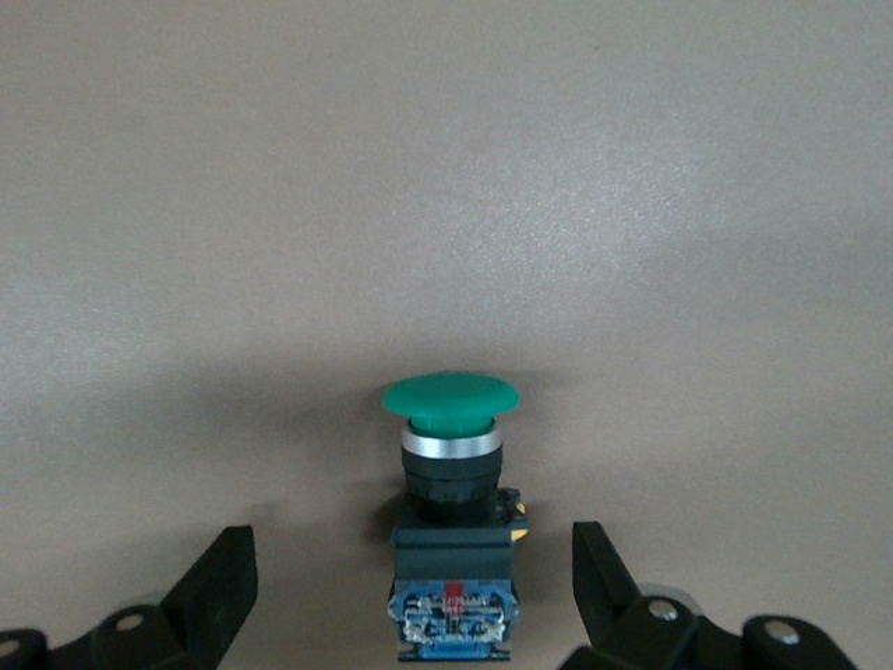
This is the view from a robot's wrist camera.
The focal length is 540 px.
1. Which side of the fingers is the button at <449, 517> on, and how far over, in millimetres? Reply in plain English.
Approximately 11 mm to the right.
